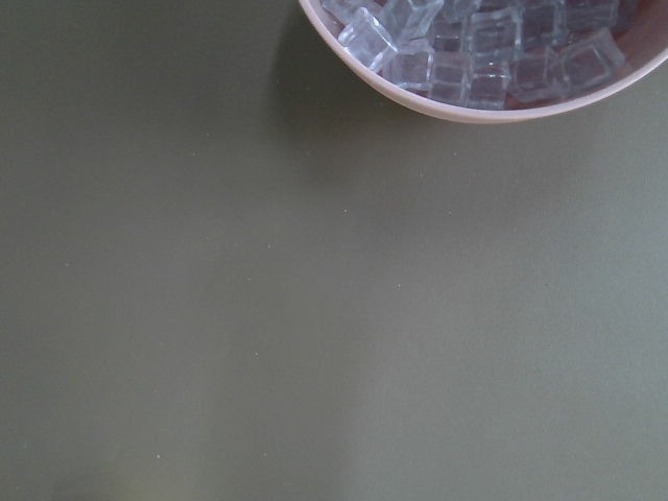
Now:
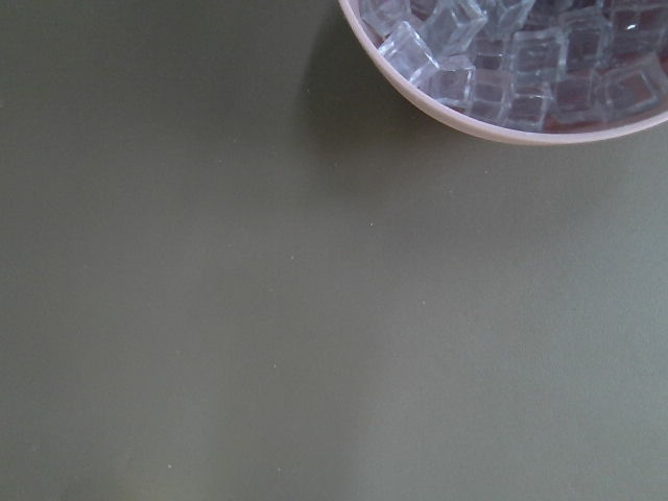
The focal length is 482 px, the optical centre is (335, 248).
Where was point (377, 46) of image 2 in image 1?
[336, 33]
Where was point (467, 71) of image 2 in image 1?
[426, 54]
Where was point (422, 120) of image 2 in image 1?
[390, 106]
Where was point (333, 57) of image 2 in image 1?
[300, 48]
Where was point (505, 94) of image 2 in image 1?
[465, 75]
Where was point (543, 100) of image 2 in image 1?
[502, 80]
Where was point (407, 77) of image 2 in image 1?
[367, 63]
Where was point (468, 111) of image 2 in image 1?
[429, 93]
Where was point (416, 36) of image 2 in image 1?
[375, 21]
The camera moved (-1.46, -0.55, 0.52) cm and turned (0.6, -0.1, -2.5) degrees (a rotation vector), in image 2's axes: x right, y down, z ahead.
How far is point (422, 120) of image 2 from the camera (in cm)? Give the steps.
Same point in image 1: (390, 106)
Lens distortion: small
With the camera's turn undone = (390, 106) rotated by (-0.6, 0.1, 2.5) degrees = (397, 114)
Parallax in x = 397 - 422 = -25 px
Pixels from centre = 397 - 335 = 62 px
Depth = (focal length × move right - pixels from centre × move ahead) / parallax = (482 × (-1.46) - 62 × 0.52) / (-25) = (-703.72 - 32.24) / (-25) = -735.96 / (-25) = 29.4 cm
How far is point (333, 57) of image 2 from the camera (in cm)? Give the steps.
Same point in image 1: (300, 48)
Lens distortion: small
With the camera's turn undone = (300, 48) rotated by (-0.6, 0.1, 2.5) degrees = (310, 53)
Parallax in x = 310 - 333 = -23 px
Pixels from centre = 310 - 335 = -25 px
Depth = (focal length × move right - pixels from centre × move ahead) / parallax = (482 × (-1.46) - (-25) × 0.52) / (-23) = (-703.72 - (-13)) / (-23) = -690.72 / (-23) = 30.0 cm
